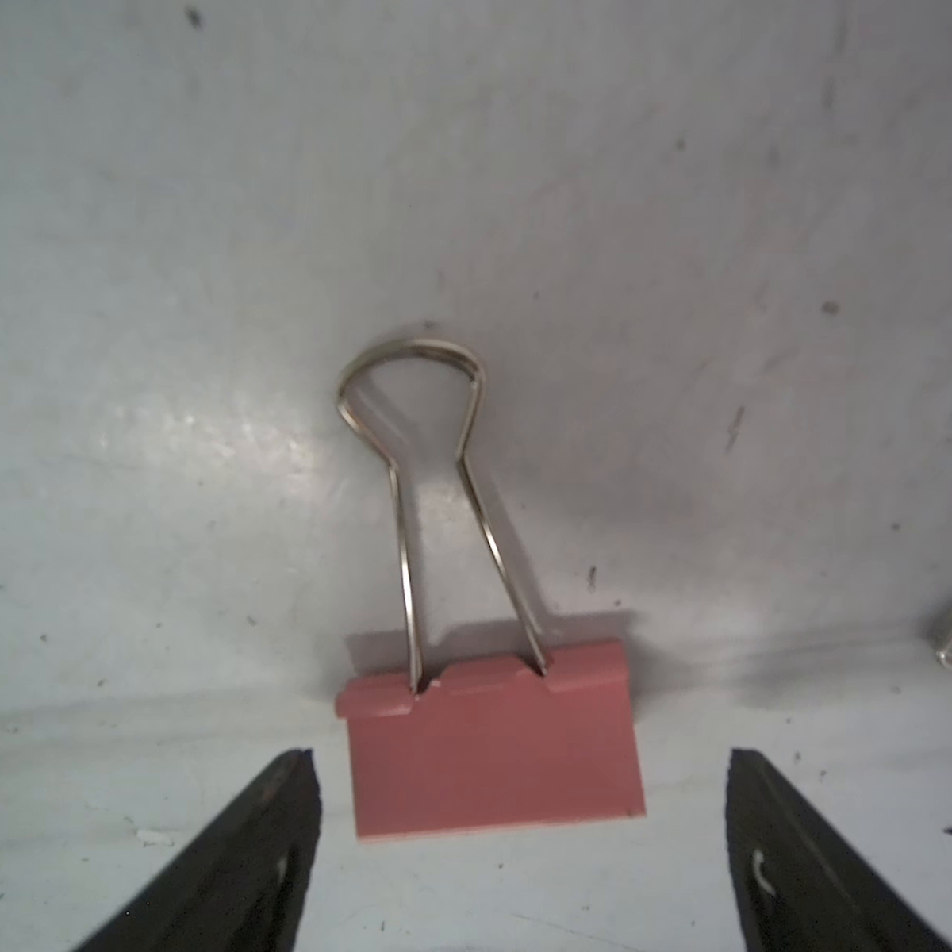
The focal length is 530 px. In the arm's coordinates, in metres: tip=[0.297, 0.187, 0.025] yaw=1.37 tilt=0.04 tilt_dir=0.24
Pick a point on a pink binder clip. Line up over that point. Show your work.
Pink binder clip: at (495, 742)
Where the gripper would land: (527, 781)
Offset right in the picture ≈ -0.006 m
Offset up in the picture ≈ 0.007 m
Picture right, in the arm's axes = (cos(yaw), sin(yaw)) = (cos(1.37), sin(1.37)) = (0.199, 0.980)
Picture up, in the arm's axes = (-sin(yaw), cos(yaw)) = (-0.980, 0.199)
Move = offset right * picture right + offset up * picture up = -0.006 * (0.199, 0.980) + 0.007 * (-0.980, 0.199) = (-0.008, -0.004) m
Goal = tip + move = (0.297, 0.187) + (-0.008, -0.004) = (0.289, 0.183) m
Length of the move = sqrt((-0.008)^2 + (-0.004)^2) = 0.009 m
Lined up to begin with (within 0.02 m)? 0.009 < 0.02, so yes
